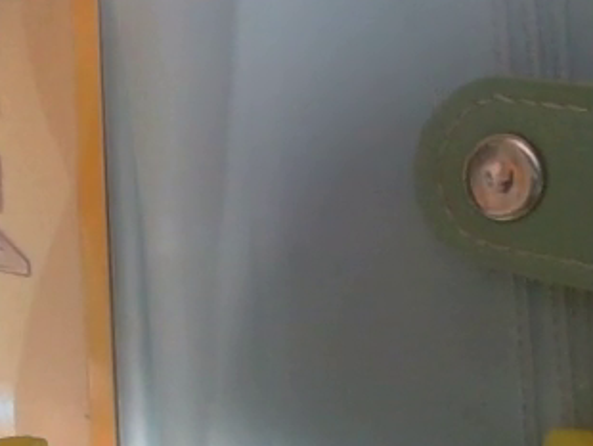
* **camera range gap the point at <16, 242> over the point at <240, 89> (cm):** 2.7
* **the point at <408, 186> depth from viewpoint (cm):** 9.8
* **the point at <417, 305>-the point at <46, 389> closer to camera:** point at <417, 305>
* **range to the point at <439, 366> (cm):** 9.9
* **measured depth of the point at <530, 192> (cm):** 8.4
